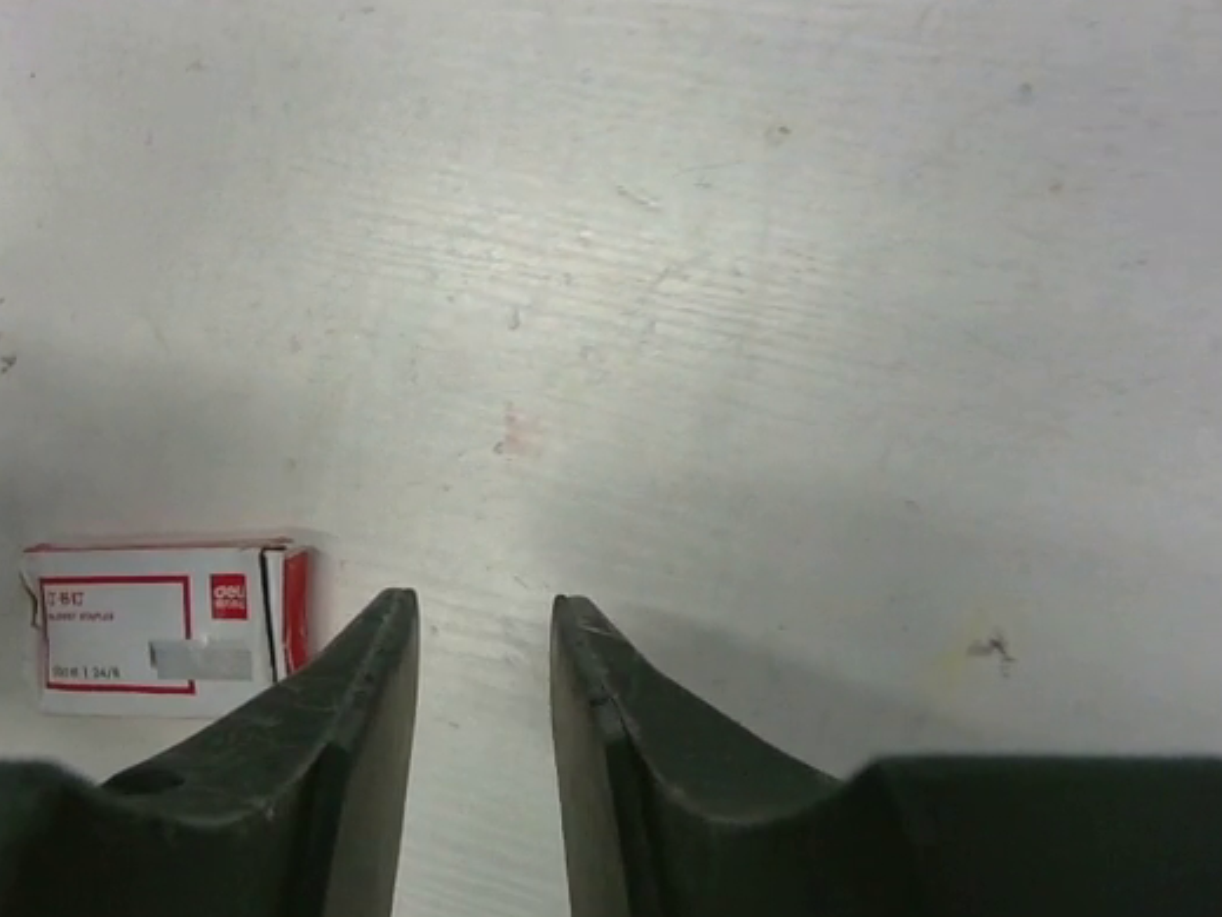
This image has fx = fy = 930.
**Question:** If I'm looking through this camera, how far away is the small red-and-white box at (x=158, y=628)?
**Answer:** Somewhere near 20.9 centimeters.

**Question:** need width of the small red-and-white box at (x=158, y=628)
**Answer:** My estimate is 4.1 centimeters.

